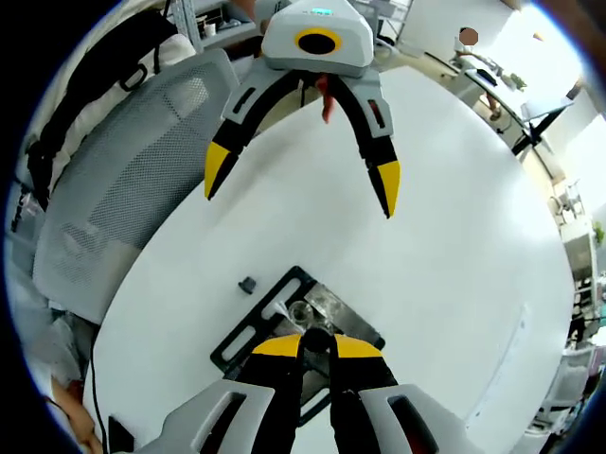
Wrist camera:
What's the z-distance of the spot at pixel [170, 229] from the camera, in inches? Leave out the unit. 8.7
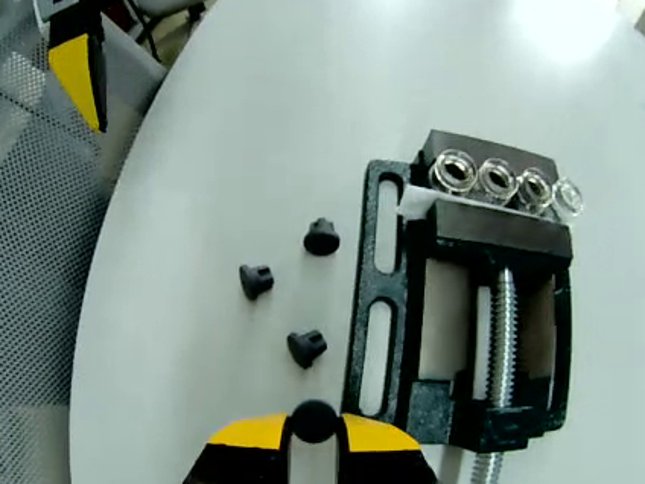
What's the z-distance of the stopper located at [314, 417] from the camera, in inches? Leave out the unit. 4.3
